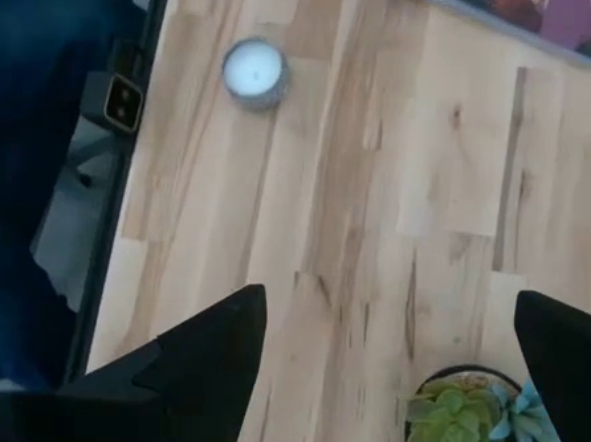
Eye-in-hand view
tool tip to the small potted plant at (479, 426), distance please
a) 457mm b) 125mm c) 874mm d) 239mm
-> d)
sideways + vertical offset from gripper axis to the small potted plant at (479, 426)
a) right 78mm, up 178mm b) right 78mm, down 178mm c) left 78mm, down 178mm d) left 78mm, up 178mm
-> b)
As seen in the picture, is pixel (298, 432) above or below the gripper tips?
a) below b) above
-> a)
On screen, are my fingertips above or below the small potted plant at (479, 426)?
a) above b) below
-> a)
